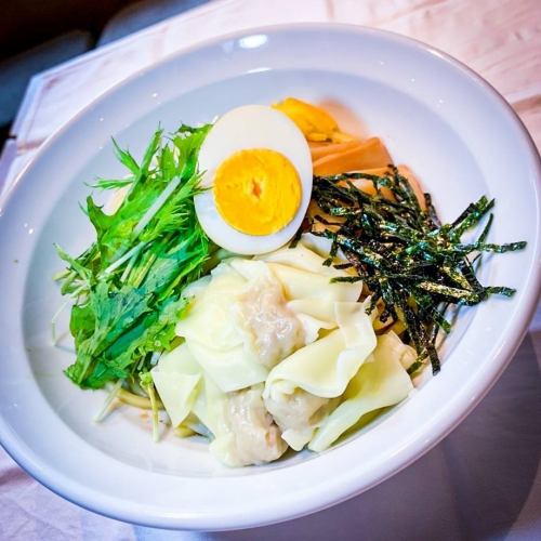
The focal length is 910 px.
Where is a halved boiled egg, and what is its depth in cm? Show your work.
Pixel: (253, 180)
Endpoints: (246, 253), (262, 105)
Apparent size = √((262 − 246)² + (253 − 105)²) = 149 px
Physical size ≈ 5.6 cm
Distance from the camera = focal length × physical size ÷ apparent size = 910 × 5.6 ÷ 149 = 34.2 cm
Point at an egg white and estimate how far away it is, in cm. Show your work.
Pixel: (242, 139)
Endpoints: (237, 252), (263, 105)
Apparent size = √((263 − 237)² + (252 − 105)²) = 149 px
Physical size ≈ 5.7 cm
Distance from the camera = focal length × physical size ÷ apparent size = 910 × 5.7 ÷ 149 = 34.8 cm
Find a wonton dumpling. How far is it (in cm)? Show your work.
Pixel: (318, 374)
Endpoints: (280, 427), (365, 304)
Apparent size = √((365 − 280)² + (427 − 304)²) = 150 px
Physical size ≈ 4.9 cm
Distance from the camera = focal length × physical size ÷ apparent size = 910 × 4.9 ÷ 150 = 29.7 cm
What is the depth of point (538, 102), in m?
0.374
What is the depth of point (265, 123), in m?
0.348
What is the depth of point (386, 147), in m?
0.365
